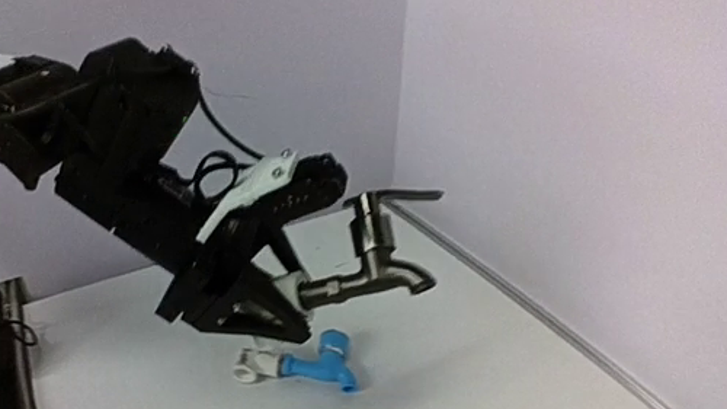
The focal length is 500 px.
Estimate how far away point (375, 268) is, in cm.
34.0
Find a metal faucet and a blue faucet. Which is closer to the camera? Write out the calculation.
Metal faucet: at (383, 272), depth ≈ 33.9 cm
Blue faucet: at (329, 367), depth ≈ 61.1 cm
Compare the depths: 33.9 < 61.1
Closer to the camera: metal faucet
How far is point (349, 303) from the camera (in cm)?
75.2
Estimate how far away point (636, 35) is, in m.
0.502
